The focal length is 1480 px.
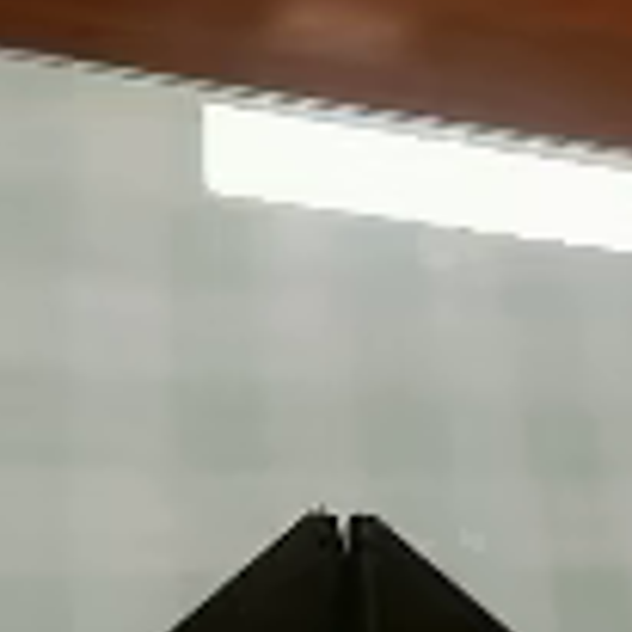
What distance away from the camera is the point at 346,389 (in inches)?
23.17

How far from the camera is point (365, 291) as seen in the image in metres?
0.614

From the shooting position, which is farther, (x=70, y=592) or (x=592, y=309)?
(x=592, y=309)

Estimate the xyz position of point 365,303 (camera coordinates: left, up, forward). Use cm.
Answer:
(-2.0, 0.5, 61.1)

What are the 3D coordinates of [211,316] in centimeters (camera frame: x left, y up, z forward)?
(4.1, 0.0, 57.9)

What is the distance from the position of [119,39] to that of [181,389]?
0.159 meters

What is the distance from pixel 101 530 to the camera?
52.1 centimetres

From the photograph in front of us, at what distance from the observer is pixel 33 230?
565mm

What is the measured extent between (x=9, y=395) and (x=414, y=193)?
0.210 metres

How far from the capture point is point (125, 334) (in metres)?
0.560

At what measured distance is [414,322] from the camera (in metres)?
0.617

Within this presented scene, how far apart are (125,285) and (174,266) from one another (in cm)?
2.3

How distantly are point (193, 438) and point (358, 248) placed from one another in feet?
0.397

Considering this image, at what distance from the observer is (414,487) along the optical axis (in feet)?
1.903

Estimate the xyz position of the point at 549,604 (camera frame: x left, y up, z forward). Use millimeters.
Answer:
(-93, -115, 581)

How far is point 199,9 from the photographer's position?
24.77 inches

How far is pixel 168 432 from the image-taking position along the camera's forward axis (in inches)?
21.59

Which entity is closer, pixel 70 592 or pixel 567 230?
pixel 70 592

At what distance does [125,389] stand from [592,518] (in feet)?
0.663

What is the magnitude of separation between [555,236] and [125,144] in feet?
0.662
